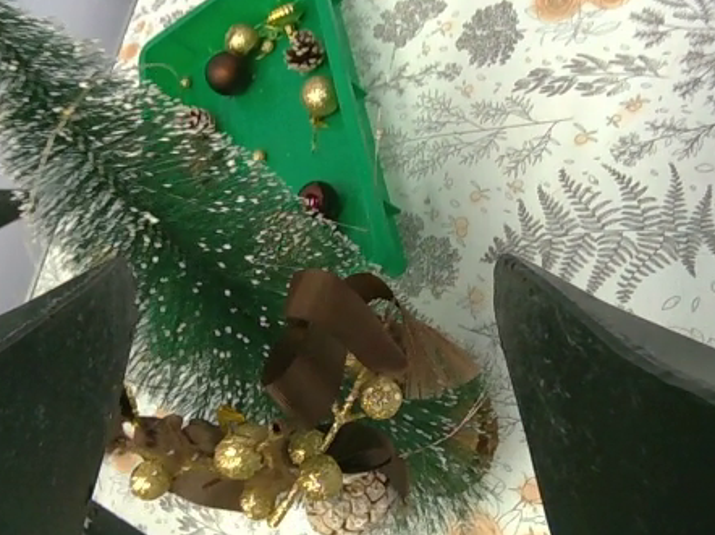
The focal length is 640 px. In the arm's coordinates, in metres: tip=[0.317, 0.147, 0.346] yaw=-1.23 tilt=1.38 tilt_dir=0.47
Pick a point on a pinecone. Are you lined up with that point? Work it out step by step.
Pinecone: pixel (342, 518)
Going straight down, the gripper lands at: (621, 420)
Error right in the picture ~ -0.061 m
Error up in the picture ~ -0.052 m
Picture right, in the arm's axes = (cos(yaw), sin(yaw)) = (cos(-1.23), sin(-1.23)) = (0.334, -0.942)
Picture up, in the arm's axes = (-sin(yaw), cos(yaw)) = (0.942, 0.334)
Move = error right * picture right + error up * picture up = -0.061 * (0.334, -0.942) + (-0.052) * (0.942, 0.334) = (-0.069, 0.040) m
Goal = tip + move = (0.317, 0.147) + (-0.069, 0.040) = (0.248, 0.187) m
Distance to move = sqrt((-0.069)**2 + 0.040**2) = 0.080 m
Lined up (within 0.02 m)? 0.080 >= 0.02, so no
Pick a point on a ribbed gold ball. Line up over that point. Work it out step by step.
Ribbed gold ball: pixel (238, 461)
Going straight down, the gripper lands at: (621, 420)
Error right in the picture ~ -0.051 m
Error up in the picture ~ -0.036 m
Picture right, in the arm's axes = (cos(yaw), sin(yaw)) = (cos(-1.23), sin(-1.23)) = (0.334, -0.942)
Picture up, in the arm's axes = (-sin(yaw), cos(yaw)) = (0.942, 0.334)
Move = error right * picture right + error up * picture up = -0.051 * (0.334, -0.942) + (-0.036) * (0.942, 0.334) = (-0.051, 0.036) m
Goal = tip + move = (0.317, 0.147) + (-0.051, 0.036) = (0.266, 0.183) m
Distance to move = sqrt((-0.051)**2 + 0.036**2) = 0.062 m
Already lined up (within 0.02 m)? 0.062 >= 0.02, so no
